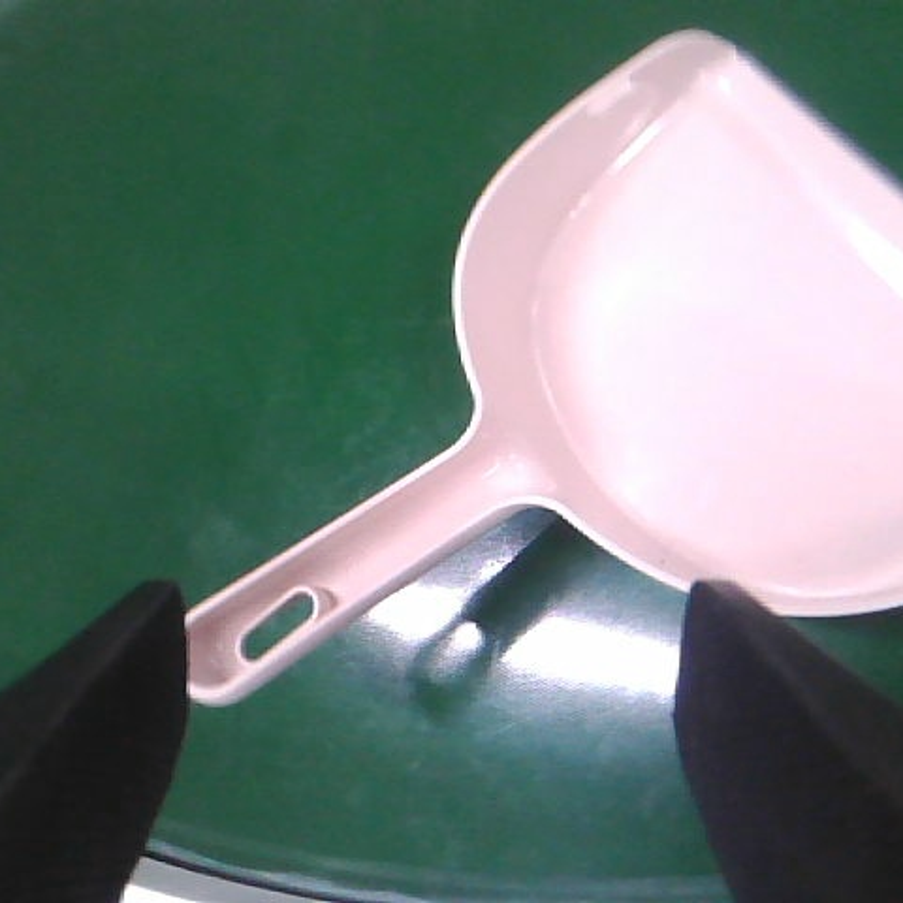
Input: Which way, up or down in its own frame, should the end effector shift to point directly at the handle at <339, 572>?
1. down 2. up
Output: 1. down
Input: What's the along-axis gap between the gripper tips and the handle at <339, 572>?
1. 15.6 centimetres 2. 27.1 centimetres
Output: 1. 15.6 centimetres
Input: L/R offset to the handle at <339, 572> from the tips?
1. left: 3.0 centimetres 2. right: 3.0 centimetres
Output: 1. left: 3.0 centimetres
